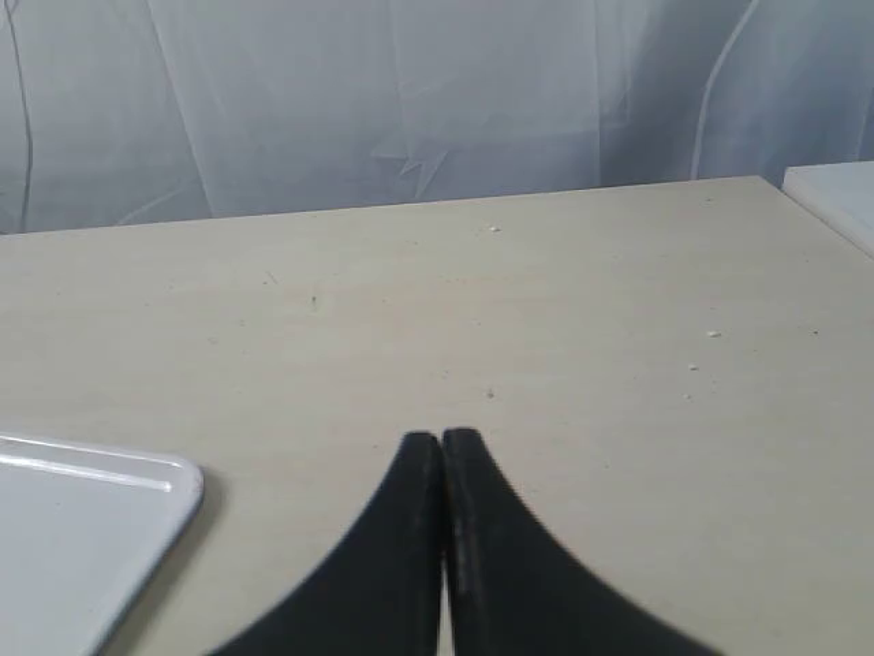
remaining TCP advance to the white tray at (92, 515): 0.201 m
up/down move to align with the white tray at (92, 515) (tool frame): 0.161 m down
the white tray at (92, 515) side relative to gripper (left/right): Left
